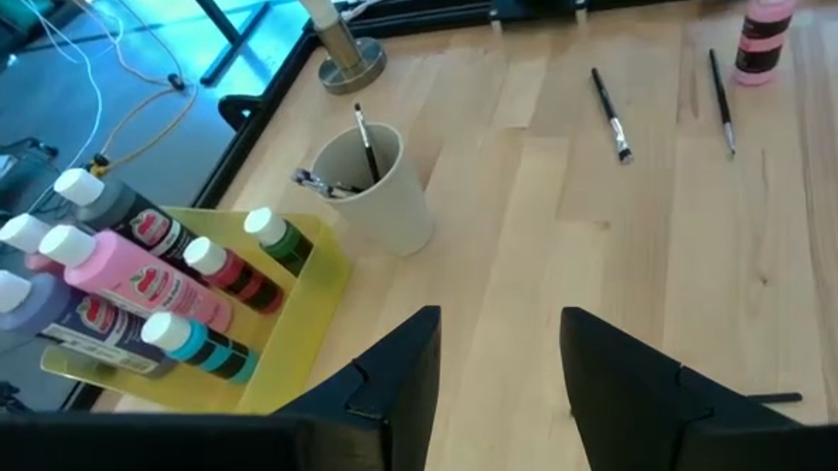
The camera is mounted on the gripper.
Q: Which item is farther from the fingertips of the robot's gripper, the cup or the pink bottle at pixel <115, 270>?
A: The pink bottle.
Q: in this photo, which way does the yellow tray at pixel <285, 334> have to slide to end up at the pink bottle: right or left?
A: Left.
